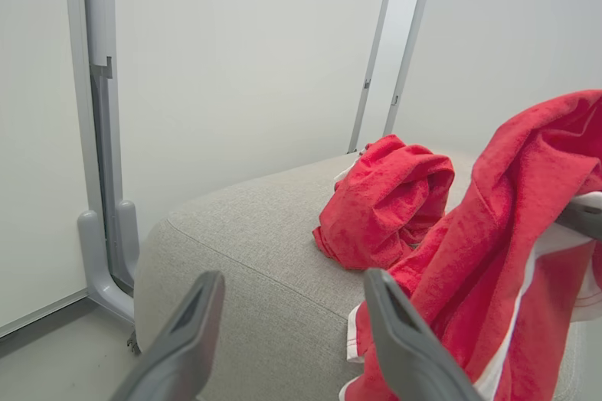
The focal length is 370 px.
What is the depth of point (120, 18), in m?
0.59
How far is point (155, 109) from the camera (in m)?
0.71
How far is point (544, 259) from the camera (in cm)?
21.5
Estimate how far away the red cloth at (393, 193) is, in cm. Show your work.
Real size ≈ 14.2 cm
Edges: (336, 261), (429, 152)
Size in the image = √((429 − 336)² + (261 − 152)²) = 143 px
Distance = focal length × real size / size in the image = 370 × 14.2 / 143 = 36.7 cm
